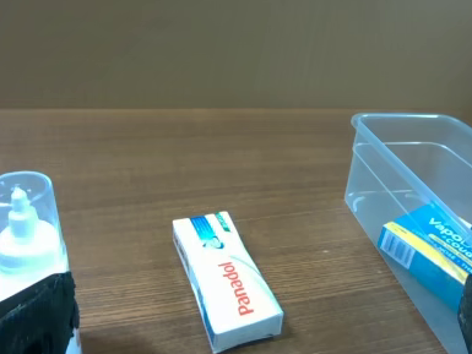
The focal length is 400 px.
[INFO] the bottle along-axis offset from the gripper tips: 8.1 cm
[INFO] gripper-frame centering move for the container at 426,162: right by 17.5 cm and down by 13.4 cm
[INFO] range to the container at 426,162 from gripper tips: 39.5 cm
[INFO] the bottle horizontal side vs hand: left
